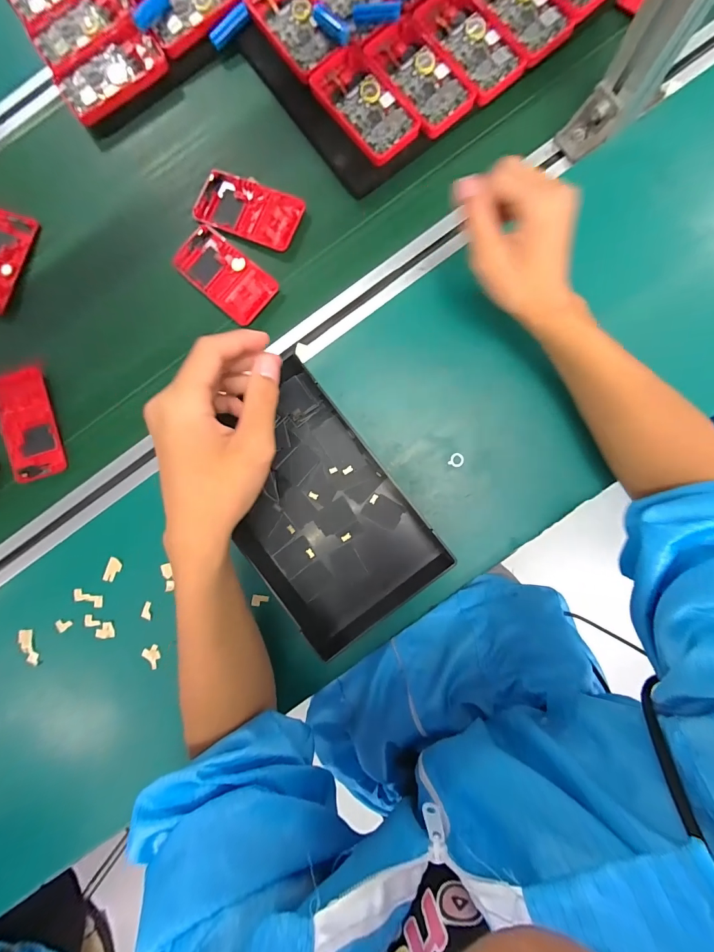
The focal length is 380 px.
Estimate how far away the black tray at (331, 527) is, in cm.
40.4
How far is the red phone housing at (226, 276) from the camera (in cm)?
42.4
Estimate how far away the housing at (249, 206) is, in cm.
42.6
